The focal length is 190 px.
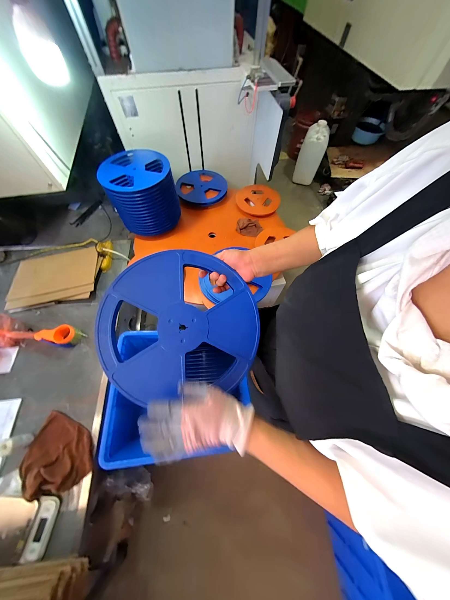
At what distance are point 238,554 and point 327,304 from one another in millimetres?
1535

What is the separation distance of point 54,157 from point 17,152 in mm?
103

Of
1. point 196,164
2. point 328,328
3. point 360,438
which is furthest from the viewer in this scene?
point 196,164

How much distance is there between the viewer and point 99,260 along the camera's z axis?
102.1cm

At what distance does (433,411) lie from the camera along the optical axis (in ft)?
0.452

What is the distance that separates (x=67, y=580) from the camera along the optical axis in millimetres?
509

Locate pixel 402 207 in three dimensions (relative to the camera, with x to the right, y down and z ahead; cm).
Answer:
(18.0, -9.4, 19.3)

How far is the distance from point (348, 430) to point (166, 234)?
115.7 centimetres

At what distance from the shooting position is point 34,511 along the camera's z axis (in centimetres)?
61.1

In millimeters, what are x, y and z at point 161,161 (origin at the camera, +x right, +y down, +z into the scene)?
(-318, -691, 945)

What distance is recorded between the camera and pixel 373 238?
214 mm

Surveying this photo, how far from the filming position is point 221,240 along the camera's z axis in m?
1.099

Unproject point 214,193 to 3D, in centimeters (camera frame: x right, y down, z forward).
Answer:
(-6.8, -67.0, 119.4)

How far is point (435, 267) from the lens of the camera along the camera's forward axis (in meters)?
0.154

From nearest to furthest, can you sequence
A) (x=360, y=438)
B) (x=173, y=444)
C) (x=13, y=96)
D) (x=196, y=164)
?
(x=360, y=438)
(x=173, y=444)
(x=13, y=96)
(x=196, y=164)

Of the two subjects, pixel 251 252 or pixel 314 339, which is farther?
pixel 251 252

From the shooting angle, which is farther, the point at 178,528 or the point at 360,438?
the point at 178,528

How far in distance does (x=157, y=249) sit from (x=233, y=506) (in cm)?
152.1

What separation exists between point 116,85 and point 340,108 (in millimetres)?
2039

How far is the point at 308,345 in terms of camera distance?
0.856 feet

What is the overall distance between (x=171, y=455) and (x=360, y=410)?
0.284 meters

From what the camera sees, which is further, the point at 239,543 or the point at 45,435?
the point at 239,543

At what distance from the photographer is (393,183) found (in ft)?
0.675
